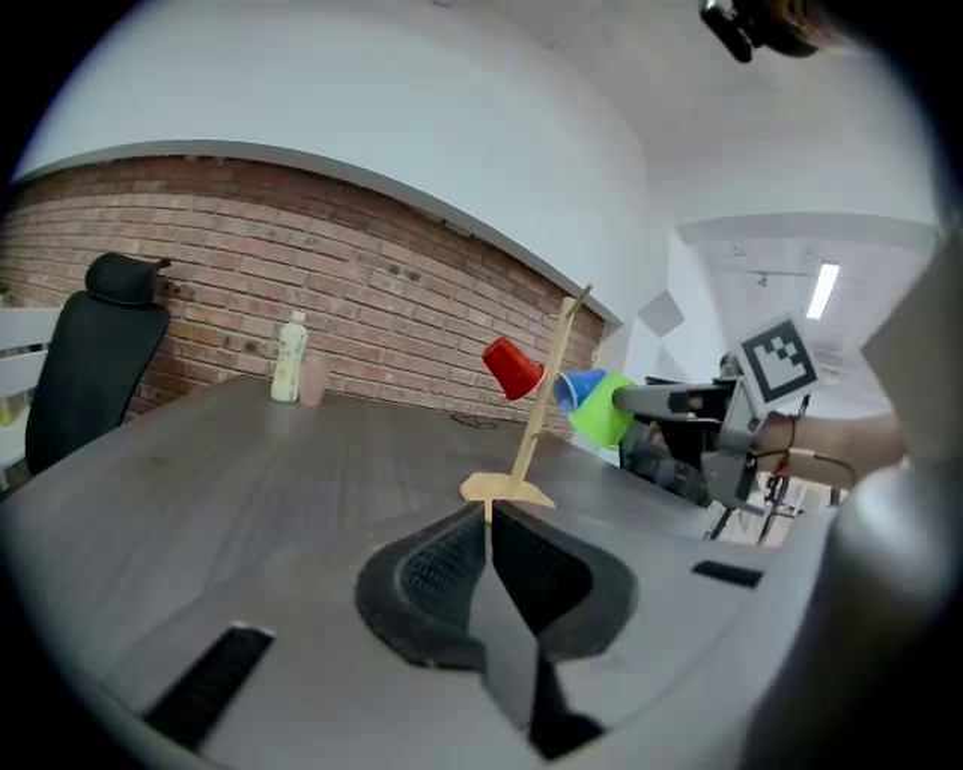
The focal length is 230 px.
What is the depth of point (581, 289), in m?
0.94
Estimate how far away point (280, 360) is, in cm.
43.6
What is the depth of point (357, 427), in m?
0.47
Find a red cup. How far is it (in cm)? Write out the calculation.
Location: (516, 373)
Opposite edges: (489, 347), (532, 391)
Apparent size = √((532 − 489)² + (391 − 347)²) = 62 px
Real size ≈ 8.6 cm
Depth = focal length × real size ÷ apparent size = 230 × 8.6 ÷ 62 = 31.9 cm
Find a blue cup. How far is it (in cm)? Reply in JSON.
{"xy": [574, 388], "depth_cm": 30.7}
